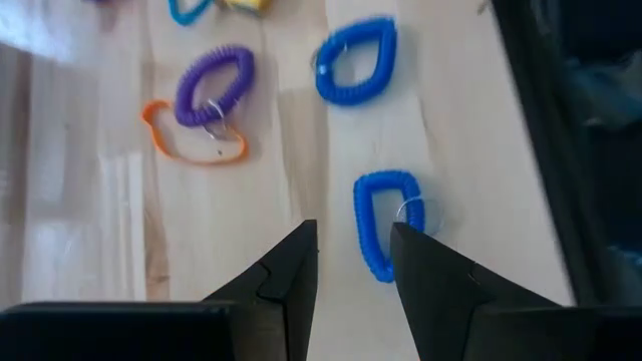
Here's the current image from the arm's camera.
L/R offset to the purple coil at (235, 54) from the tips (centimeters)?
left 6.4 cm

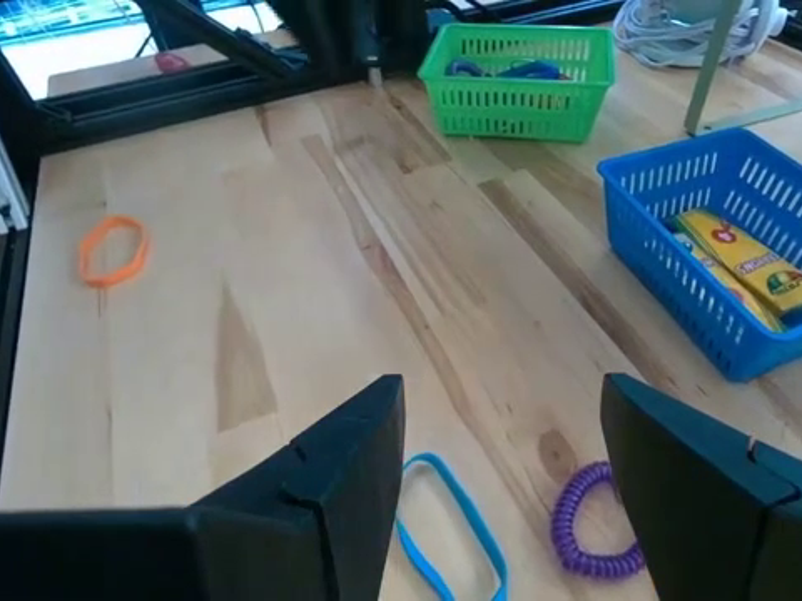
L/R offset to the purple coil from the tips (centimeters)?
right 4.6 cm

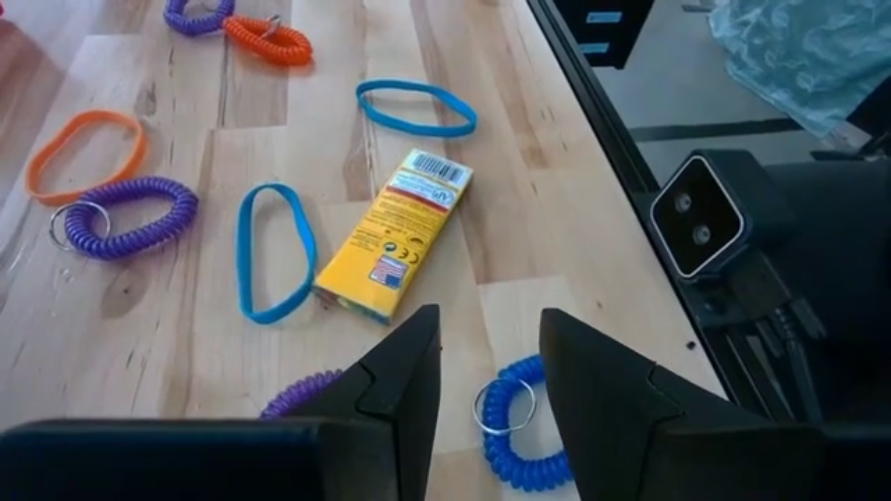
L/R offset to the small yellow rectangular box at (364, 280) from the tips (centimeters)?
left 4.6 cm

